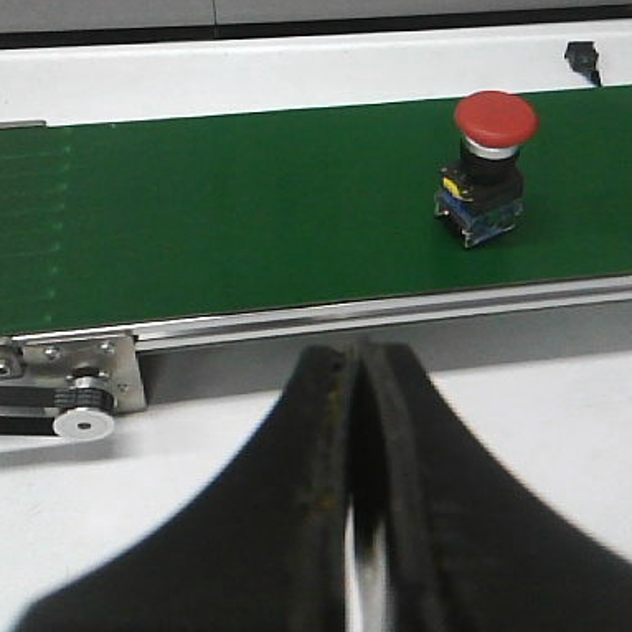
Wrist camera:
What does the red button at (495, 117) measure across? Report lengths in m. 0.038
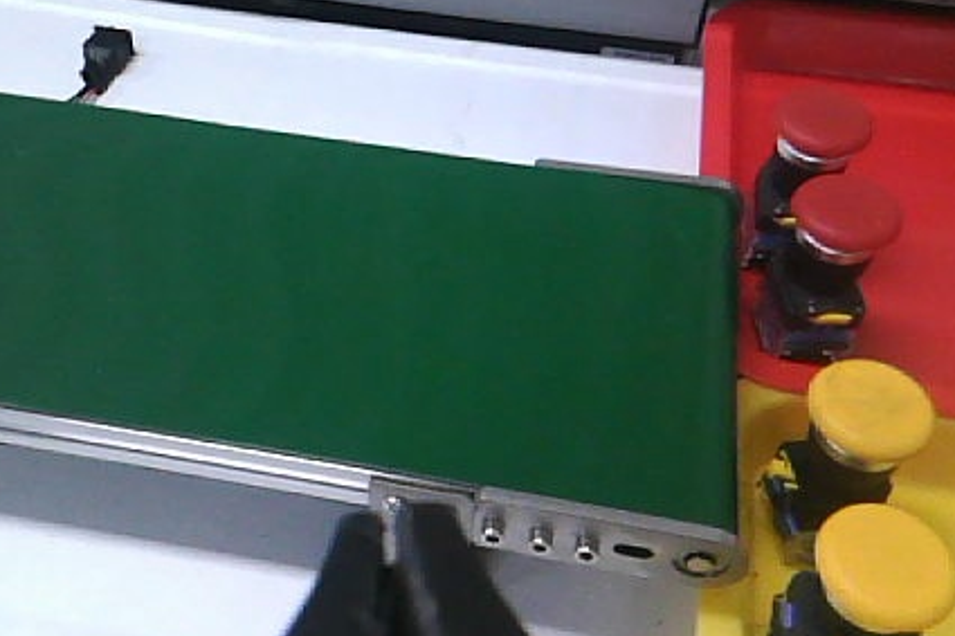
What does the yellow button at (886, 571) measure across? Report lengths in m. 0.036
